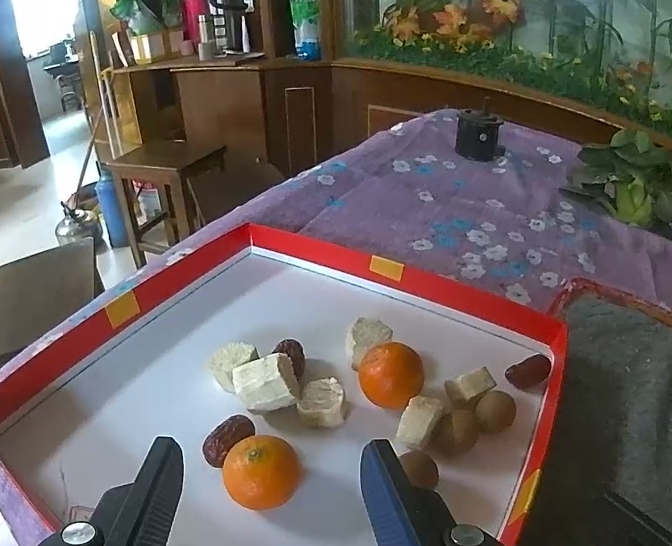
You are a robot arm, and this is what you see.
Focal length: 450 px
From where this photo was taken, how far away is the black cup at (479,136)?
around 56.5 centimeters
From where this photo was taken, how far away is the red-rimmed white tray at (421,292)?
around 30.6 centimeters
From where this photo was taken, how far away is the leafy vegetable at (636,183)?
around 43.2 centimeters
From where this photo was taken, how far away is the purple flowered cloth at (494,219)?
around 44.1 centimeters
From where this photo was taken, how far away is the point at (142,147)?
around 152.0 centimeters
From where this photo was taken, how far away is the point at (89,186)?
around 195.6 centimeters
